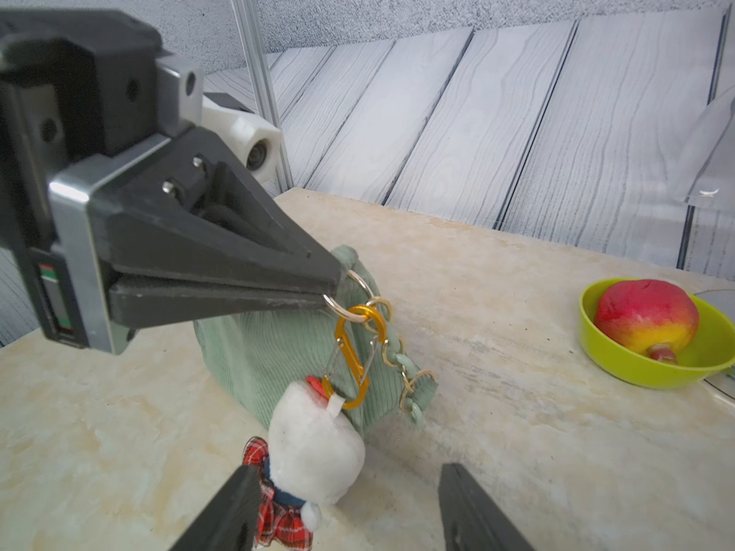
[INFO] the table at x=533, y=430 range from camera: 26.3 cm
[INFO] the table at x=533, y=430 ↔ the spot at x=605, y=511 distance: 6.2 cm
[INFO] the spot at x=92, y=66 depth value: 7.4 cm
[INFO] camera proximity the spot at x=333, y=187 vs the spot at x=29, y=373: the spot at x=29, y=373
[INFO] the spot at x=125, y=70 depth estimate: 8.5 cm
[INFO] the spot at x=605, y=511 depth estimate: 21.7 cm
